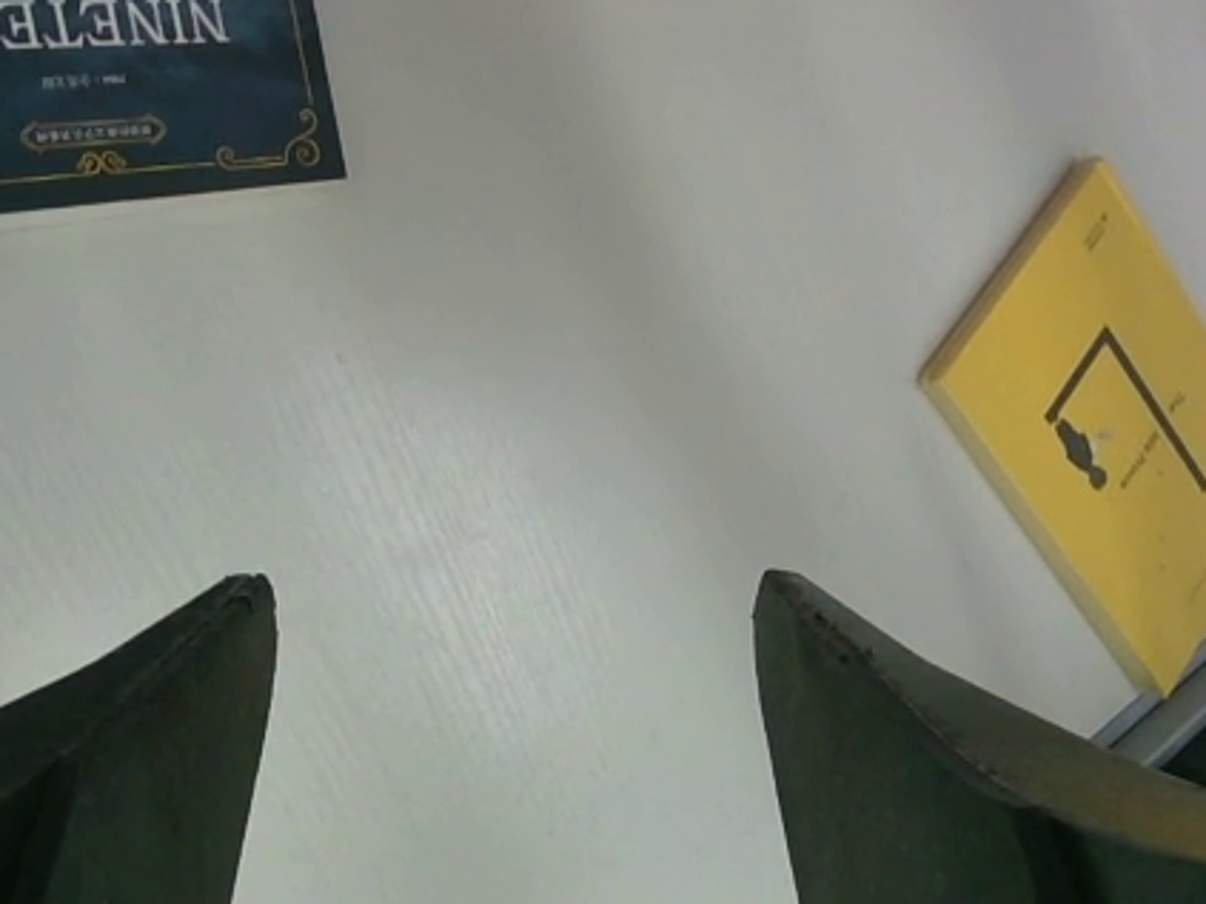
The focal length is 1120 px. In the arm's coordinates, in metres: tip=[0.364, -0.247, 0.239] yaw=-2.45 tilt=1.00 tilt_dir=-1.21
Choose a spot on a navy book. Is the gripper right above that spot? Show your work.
Navy book: at (44, 1)
Spot straight below the gripper: (204, 554)
Gap right in the picture ≈ -0.051 m
Gap up in the picture ≈ 0.155 m
Picture right, in the arm's axes = (cos(yaw), sin(yaw)) = (cos(-2.45), sin(-2.45)) = (-0.770, -0.638)
Picture up, in the arm's axes = (-sin(yaw), cos(yaw)) = (0.638, -0.770)
Move = gap right * picture right + gap up * picture up = -0.051 * (-0.770, -0.638) + 0.155 * (0.638, -0.770) = (0.138, -0.087) m
Target = tip + move = (0.364, -0.247) + (0.138, -0.087) = (0.502, -0.334) m
Distance to move = sqrt(0.138^2 + (-0.087)^2) = 0.163 m
Lined up (within 0.02 m)? 0.163 >= 0.02, so no
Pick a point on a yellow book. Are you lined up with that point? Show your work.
Yellow book: at (1081, 380)
Spot straight below the gripper: (204, 554)
Gap right in the picture ≈ 0.391 m
Gap up in the picture ≈ 0.071 m
Picture right, in the arm's axes = (cos(yaw), sin(yaw)) = (cos(-2.45), sin(-2.45)) = (-0.770, -0.638)
Picture up, in the arm's axes = (-sin(yaw), cos(yaw)) = (0.638, -0.770)
Move = gap right * picture right + gap up * picture up = 0.391 * (-0.770, -0.638) + 0.071 * (0.638, -0.770) = (-0.256, -0.304) m
Target = tip + move = (0.364, -0.247) + (-0.256, -0.304) = (0.108, -0.551) m
Distance to move = sqrt((-0.256)^2 + (-0.304)^2) = 0.397 m
Lined up (within 0.02 m)? 0.397 >= 0.02, so no
